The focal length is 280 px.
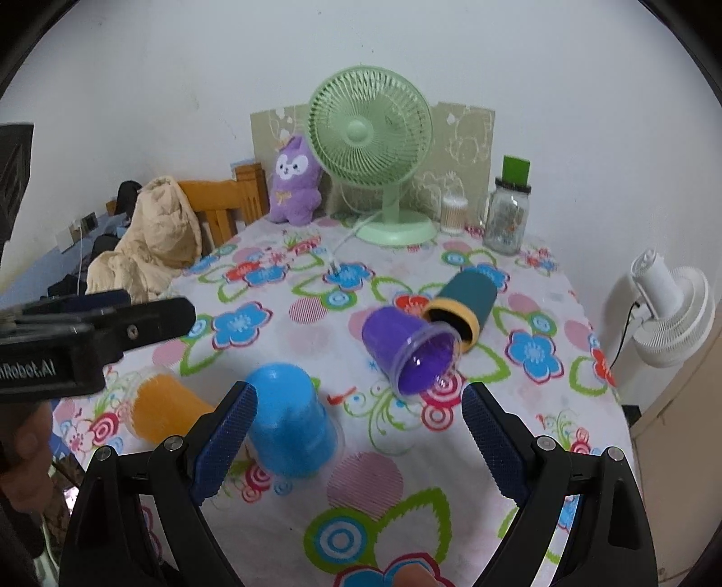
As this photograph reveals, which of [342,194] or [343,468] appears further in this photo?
[342,194]

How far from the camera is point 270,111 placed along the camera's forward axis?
551 mm

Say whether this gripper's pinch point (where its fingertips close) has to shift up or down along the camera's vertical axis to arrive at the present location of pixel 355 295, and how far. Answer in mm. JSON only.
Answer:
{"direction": "up", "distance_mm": 55}

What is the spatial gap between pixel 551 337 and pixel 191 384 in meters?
0.44

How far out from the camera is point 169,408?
0.560 feet

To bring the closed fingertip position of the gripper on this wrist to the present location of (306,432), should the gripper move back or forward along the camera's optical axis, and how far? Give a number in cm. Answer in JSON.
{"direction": "forward", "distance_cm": 3.4}

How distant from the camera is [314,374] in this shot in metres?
0.28

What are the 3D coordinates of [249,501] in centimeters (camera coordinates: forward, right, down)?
(16.9, -8.7, 15.3)

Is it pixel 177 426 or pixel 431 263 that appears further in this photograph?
pixel 431 263

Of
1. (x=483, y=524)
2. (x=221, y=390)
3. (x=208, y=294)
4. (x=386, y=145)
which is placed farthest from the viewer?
(x=208, y=294)

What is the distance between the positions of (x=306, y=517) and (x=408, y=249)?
43.7 cm

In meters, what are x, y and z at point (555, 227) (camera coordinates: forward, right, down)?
(0.526, 0.473, -0.195)

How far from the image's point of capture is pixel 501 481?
69 mm

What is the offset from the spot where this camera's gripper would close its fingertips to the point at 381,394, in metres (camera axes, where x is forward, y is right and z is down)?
(0.126, 0.021, 0.045)

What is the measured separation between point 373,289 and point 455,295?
13.6cm

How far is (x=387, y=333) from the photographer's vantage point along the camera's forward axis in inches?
9.42

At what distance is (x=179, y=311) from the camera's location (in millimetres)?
107

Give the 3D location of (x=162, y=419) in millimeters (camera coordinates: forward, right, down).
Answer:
(165, -154, 87)

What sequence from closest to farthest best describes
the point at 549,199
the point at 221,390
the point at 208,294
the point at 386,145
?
the point at 221,390
the point at 386,145
the point at 208,294
the point at 549,199

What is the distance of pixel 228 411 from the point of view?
8.6cm

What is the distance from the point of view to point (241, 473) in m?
0.19

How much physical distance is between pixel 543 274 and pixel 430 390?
0.34 metres

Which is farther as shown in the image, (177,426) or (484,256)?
(484,256)

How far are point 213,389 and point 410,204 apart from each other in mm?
562

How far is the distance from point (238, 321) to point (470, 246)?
1.416 ft

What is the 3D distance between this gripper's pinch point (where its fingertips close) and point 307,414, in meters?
0.05

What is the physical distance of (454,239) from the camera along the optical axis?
523 millimetres
